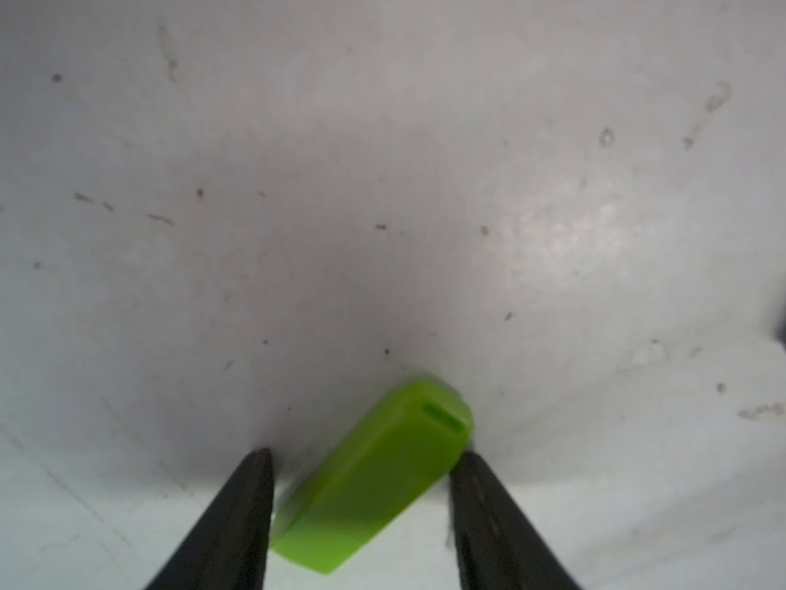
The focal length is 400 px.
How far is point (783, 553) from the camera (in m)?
0.108
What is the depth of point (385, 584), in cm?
11.5
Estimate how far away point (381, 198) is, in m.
0.068
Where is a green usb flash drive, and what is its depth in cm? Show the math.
Location: (405, 443)
Endpoints: (338, 444), (403, 510)
Size in the image = √((403 − 338)² + (510 − 444)²) = 93 px
True size ≈ 2.0 cm
Depth = focal length × true size / size in the image = 400 × 2.0 / 93 = 8.6 cm
